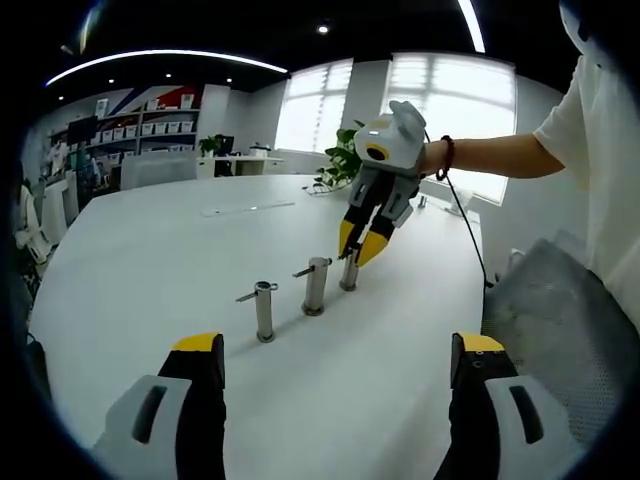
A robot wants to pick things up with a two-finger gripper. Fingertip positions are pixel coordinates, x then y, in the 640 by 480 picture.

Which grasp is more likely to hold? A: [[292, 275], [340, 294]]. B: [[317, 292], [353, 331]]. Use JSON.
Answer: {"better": "A", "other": "finger_hits_object"}

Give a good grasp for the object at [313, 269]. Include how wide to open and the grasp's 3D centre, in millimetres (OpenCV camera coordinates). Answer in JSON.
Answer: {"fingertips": [[289, 279], [338, 295]], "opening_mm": 56, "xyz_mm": [-22, 46, 221]}

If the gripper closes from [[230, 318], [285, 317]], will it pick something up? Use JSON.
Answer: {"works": true}

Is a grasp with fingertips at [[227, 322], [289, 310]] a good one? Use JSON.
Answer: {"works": true}

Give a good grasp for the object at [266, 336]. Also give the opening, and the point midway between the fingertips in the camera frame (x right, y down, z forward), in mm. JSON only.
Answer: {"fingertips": [[226, 321], [287, 306]], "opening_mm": 60, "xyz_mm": [-67, 62, 170]}

